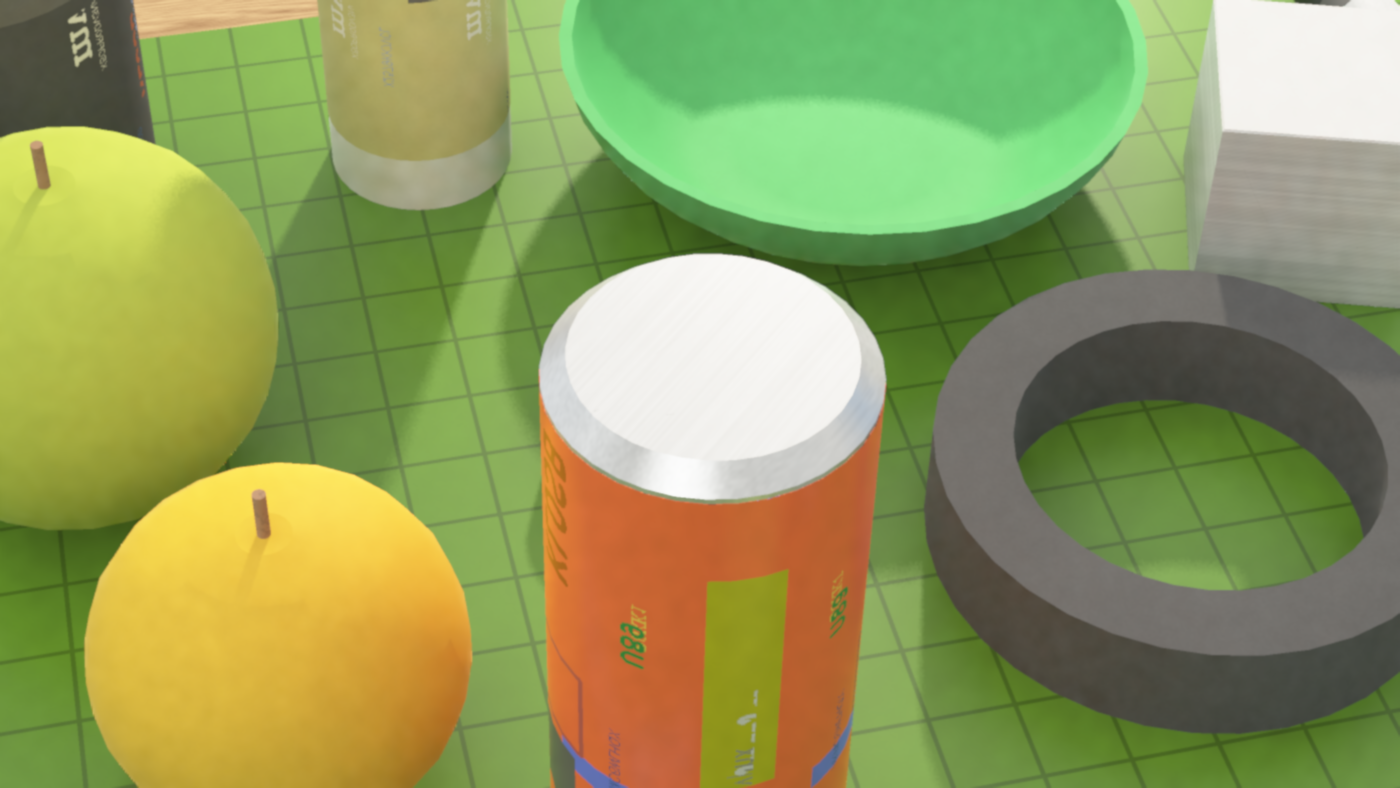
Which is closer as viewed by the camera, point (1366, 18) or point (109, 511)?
point (109, 511)

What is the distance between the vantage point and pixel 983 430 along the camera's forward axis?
0.56 metres

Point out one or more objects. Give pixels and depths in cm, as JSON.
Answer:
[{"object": "bowl", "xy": [857, 114], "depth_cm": 65.9}]

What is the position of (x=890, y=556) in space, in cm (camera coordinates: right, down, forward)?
(4.0, 3.4, 56.3)

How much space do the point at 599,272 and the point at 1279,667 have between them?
187 millimetres

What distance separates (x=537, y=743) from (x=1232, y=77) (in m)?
0.22

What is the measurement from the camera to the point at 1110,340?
58.1 cm

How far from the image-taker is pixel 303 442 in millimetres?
583

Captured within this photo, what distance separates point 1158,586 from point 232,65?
27.8cm

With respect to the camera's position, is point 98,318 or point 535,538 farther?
point 535,538

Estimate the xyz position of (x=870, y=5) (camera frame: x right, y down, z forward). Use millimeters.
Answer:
(43, -98, 682)

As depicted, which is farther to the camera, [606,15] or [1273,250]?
[606,15]

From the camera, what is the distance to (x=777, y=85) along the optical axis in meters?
0.67

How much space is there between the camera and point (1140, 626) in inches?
20.46

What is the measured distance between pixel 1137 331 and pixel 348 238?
183 mm

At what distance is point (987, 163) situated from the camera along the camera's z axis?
25.47 inches

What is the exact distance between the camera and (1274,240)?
609mm

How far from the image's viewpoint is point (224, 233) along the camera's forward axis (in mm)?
536
